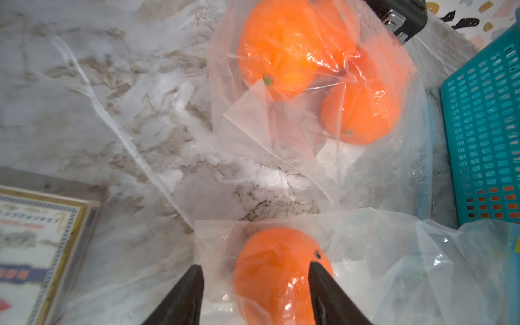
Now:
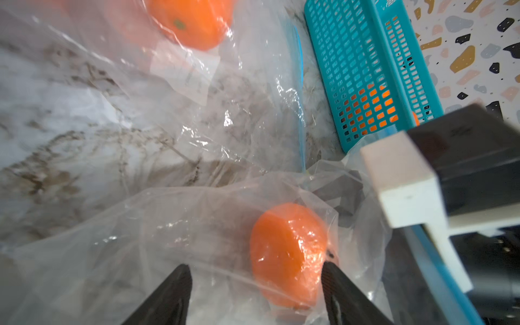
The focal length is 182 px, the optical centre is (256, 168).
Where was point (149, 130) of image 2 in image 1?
[304, 203]
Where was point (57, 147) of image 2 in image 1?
[257, 210]
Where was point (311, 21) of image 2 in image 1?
[449, 99]
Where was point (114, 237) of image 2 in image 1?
hidden
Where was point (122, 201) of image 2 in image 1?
hidden
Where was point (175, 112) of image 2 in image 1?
[321, 190]
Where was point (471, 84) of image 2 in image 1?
out of view
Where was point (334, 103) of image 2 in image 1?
[464, 192]
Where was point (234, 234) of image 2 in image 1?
hidden
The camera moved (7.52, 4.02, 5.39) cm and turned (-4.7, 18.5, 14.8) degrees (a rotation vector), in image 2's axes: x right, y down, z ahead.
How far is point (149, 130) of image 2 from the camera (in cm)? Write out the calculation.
In image 1: (304, 203)
Lens distortion: small
Without the rotation = (304, 203) rotated by (4.7, -18.5, -14.8) degrees = (250, 181)
Disparity in x = 250 - 149 = 101 px
Pixels from centre = 250 - 256 = -6 px
Depth = (focal length * move right - pixels from centre * move ahead) / disparity = (182 * 7.52 - (-6) * 5.39) / 101 = (1368.64 - (-32.34)) / 101 = 1400.98 / 101 = 13.9 cm
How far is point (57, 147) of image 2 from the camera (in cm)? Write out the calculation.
In image 1: (257, 210)
Lens distortion: small
Without the rotation = (257, 210) rotated by (4.7, -18.5, -14.8) degrees = (207, 202)
Disparity in x = 207 - 57 = 150 px
Pixels from centre = 207 - 256 = -49 px
Depth = (focal length * move right - pixels from centre * move ahead) / disparity = (182 * 7.52 - (-49) * 5.39) / 150 = (1368.64 - (-264.11)) / 150 = 1632.75 / 150 = 10.9 cm
